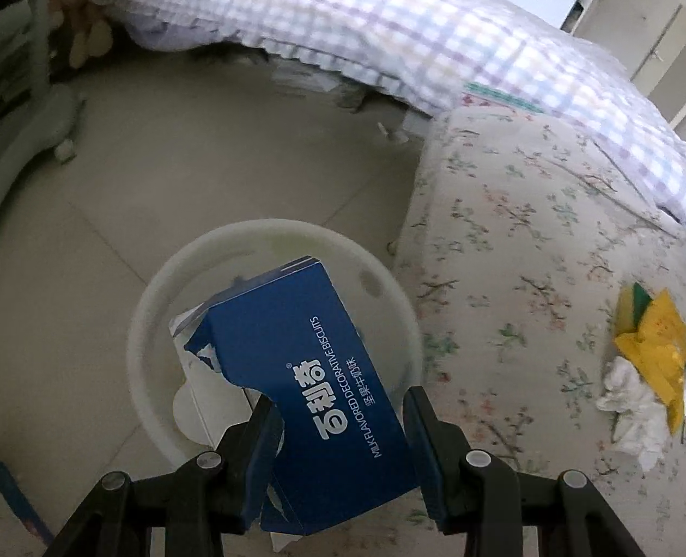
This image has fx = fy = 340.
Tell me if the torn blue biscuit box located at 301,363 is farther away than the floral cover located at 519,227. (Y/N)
N
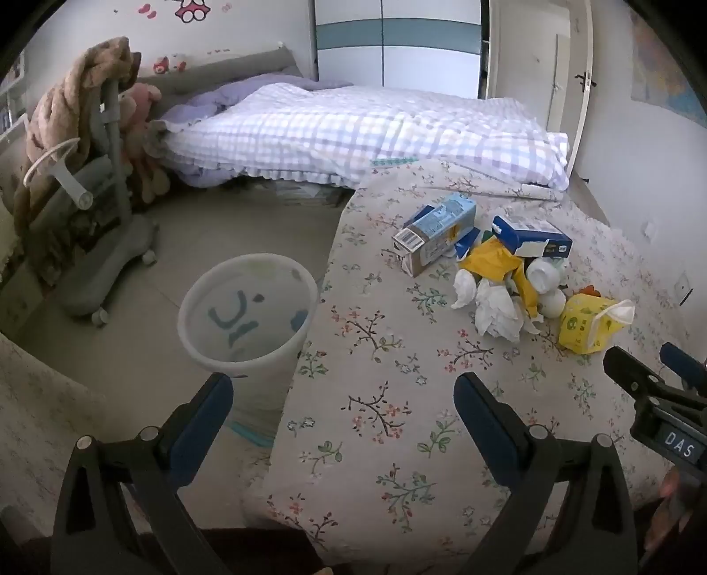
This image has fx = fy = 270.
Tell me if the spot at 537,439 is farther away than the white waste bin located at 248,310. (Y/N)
N
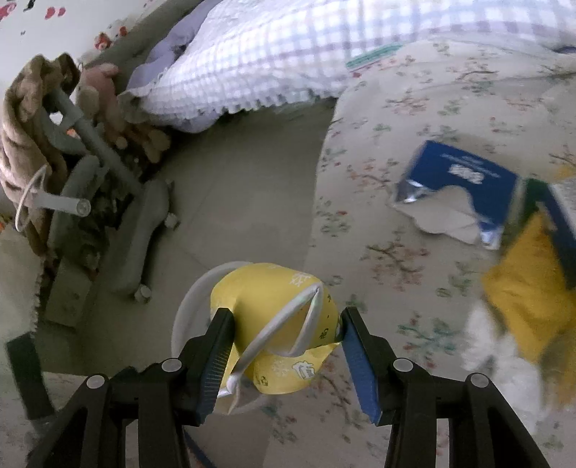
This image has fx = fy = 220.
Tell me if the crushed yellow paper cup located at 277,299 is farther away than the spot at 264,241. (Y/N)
N
